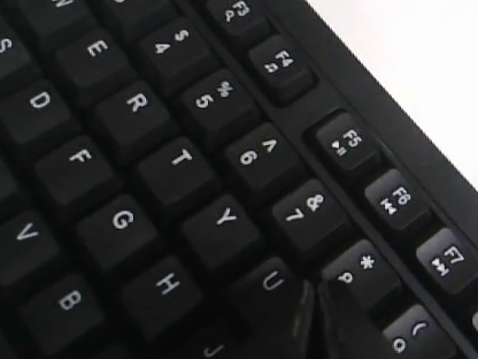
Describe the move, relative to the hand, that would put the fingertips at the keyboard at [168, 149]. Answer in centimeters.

left by 3.5 / up by 3.5 / forward by 3.3

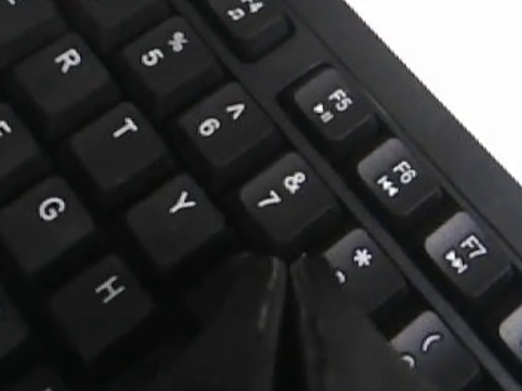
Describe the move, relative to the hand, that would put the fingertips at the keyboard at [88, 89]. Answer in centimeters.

left by 3.8 / up by 3.3 / forward by 3.7

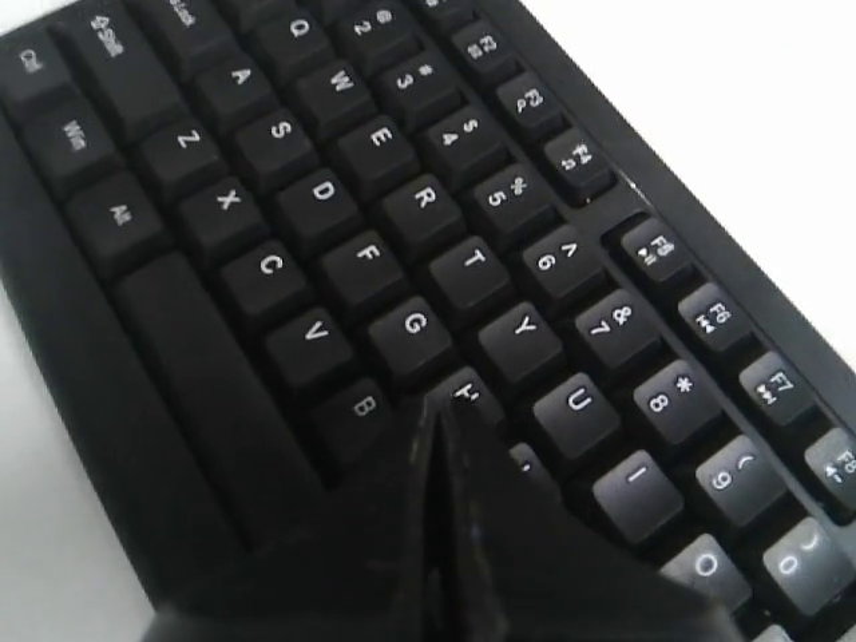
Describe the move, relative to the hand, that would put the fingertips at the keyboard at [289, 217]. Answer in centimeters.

left by 3.2 / up by 3.8 / forward by 4.4

